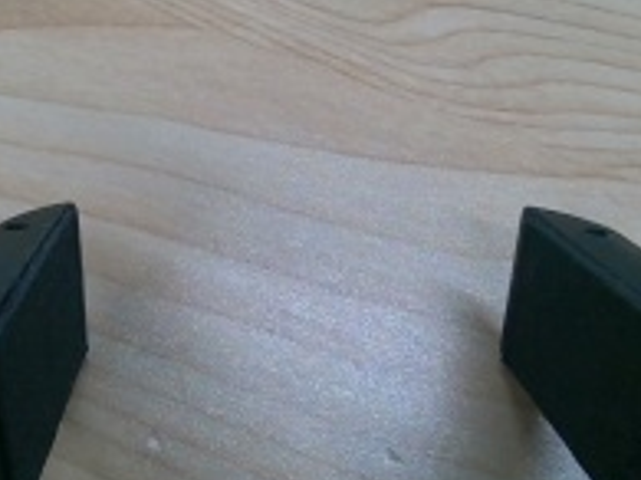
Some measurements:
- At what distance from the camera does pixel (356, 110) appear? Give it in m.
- Maybe 0.139 meters.
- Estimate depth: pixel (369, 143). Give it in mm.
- Roughly 136 millimeters.
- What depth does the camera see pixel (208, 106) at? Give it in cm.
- Maybe 13.5 centimeters.
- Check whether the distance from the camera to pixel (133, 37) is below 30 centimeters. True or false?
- true
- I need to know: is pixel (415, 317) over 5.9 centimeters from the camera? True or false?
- true
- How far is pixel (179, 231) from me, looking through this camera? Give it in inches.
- I'd estimate 4.9 inches.
